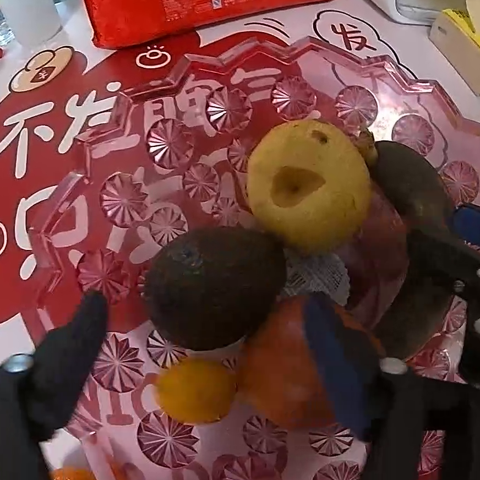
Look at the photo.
- If the photo is trimmed a little at a time from the bottom, which of the small orange fruit at pixel (196, 389) or the dark avocado gets cut off first?
- The small orange fruit
- In a NumPy image array indexed as img[row, col] with row 0 at the top, is the row index of the dark avocado larger than that of the small orange fruit at pixel (196, 389)?
- No
